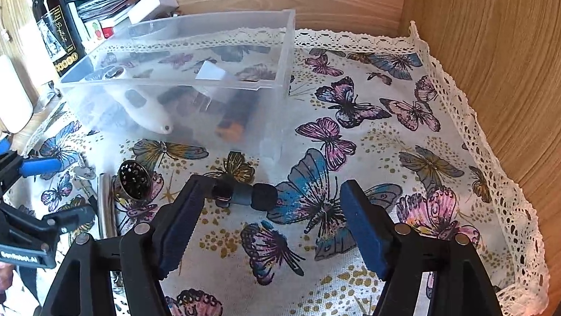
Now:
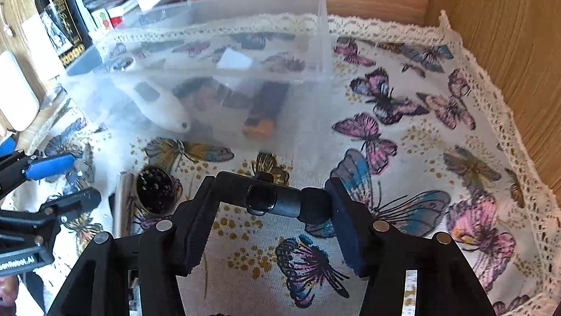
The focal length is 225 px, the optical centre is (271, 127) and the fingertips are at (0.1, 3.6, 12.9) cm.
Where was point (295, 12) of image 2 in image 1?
[271, 26]
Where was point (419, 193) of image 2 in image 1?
[372, 186]
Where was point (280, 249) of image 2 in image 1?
[244, 233]
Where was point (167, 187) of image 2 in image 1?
[143, 179]
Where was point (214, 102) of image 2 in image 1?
[193, 108]
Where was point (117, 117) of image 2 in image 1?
[108, 121]
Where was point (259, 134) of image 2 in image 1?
[230, 136]
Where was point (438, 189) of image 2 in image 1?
[390, 182]
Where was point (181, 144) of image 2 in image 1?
[164, 145]
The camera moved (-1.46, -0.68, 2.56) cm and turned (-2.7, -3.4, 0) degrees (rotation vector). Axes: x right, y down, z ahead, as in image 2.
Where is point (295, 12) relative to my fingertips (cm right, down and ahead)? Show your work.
Same point in image 1: (271, 26)
Lens distortion: too large to triangulate
Depth by eye ≈ 23.6 cm
Right of the camera ≈ 2.8 cm
Down from the camera ≈ -13.3 cm
From the fingertips = (right, down, depth) - fingertips = (2.8, -13.3, 23.6) - (0.1, 3.6, 12.9) = (2.7, -16.9, 10.7) cm
Between the fingers? no
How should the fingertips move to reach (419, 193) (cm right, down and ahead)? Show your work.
Same point in image 1: (372, 186)
Lens distortion: too large to triangulate
Depth by eye ≈ 12.0 cm
Right of the camera ≈ 9.7 cm
Down from the camera ≈ 4.3 cm
From the fingertips = (right, down, depth) - fingertips = (9.7, 4.3, 12.0) - (0.1, 3.6, 12.9) = (9.6, 0.7, -0.9) cm
Between the fingers? no
